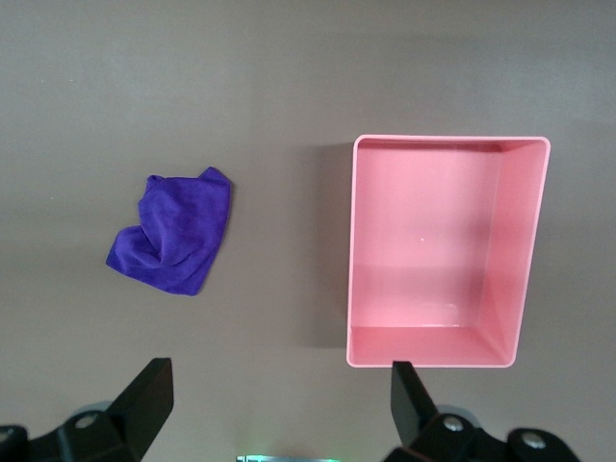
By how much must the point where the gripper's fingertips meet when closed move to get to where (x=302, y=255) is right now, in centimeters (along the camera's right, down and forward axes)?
(-0.1, -2.3, 42.8)

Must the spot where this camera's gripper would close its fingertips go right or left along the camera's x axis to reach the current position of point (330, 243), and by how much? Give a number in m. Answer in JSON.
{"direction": "right", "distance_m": 0.042}

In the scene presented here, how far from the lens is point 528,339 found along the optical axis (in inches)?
24.64

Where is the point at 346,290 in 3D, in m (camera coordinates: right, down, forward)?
(0.058, 0.093, 0.604)

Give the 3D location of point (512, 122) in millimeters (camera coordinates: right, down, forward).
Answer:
(295, -160, 539)

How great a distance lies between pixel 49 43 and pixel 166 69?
0.165 meters

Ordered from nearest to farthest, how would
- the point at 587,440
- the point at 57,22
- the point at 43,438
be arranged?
the point at 43,438 < the point at 57,22 < the point at 587,440

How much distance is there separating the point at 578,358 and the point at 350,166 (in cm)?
51.7

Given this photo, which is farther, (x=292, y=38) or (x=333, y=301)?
(x=333, y=301)

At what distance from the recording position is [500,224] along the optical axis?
1.812 ft

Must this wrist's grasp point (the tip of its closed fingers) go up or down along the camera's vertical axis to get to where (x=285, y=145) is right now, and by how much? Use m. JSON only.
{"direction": "up", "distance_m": 0.188}

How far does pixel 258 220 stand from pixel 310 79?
22.1cm

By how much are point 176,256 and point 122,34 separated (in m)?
0.321

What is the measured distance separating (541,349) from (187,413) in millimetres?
632

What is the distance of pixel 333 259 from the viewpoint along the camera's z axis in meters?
0.591

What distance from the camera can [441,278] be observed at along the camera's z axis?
23.37 inches

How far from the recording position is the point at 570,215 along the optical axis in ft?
1.878

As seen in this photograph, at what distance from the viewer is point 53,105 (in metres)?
0.537

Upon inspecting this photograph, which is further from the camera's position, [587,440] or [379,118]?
[587,440]

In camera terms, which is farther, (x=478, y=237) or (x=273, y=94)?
(x=478, y=237)

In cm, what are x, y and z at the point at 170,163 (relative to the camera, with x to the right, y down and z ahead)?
(-21.0, -10.5, 55.9)

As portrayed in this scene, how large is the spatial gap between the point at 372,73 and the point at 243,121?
19.5 cm

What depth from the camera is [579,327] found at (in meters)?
0.621

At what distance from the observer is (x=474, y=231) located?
575 millimetres

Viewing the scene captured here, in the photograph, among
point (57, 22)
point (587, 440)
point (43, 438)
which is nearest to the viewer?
point (43, 438)

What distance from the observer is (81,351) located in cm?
63.8

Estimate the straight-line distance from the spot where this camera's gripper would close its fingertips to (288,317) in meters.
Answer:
0.463
